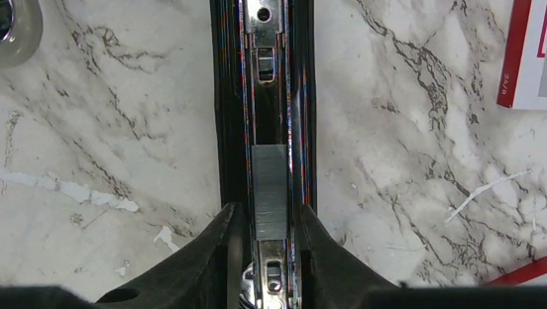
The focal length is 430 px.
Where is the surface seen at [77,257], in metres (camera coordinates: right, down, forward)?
(-0.087, 0.046, 0.193)

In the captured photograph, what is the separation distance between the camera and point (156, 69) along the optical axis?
0.170 metres

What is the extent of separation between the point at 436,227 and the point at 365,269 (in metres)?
0.118

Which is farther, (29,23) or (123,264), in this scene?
(123,264)

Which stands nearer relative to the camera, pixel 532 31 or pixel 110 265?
pixel 532 31

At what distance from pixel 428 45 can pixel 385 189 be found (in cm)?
6.2

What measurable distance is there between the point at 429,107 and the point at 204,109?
9.2 cm

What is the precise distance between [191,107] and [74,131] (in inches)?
1.93

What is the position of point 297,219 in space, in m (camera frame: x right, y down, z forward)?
(0.008, 0.022, 0.145)

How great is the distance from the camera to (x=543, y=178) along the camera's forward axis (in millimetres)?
185

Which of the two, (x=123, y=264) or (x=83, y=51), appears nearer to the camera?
(x=83, y=51)

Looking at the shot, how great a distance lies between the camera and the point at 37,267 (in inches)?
7.67

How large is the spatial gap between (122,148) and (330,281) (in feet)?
0.416

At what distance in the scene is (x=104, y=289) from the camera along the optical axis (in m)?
0.198

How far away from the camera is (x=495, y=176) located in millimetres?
184

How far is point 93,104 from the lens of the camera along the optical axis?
0.173 metres

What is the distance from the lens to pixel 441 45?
168 millimetres

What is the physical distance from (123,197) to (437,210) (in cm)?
13.7

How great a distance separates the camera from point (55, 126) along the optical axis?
17.6 cm

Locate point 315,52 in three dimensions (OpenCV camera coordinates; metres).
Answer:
(0.017, -0.040, 0.168)

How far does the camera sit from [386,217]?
189 mm
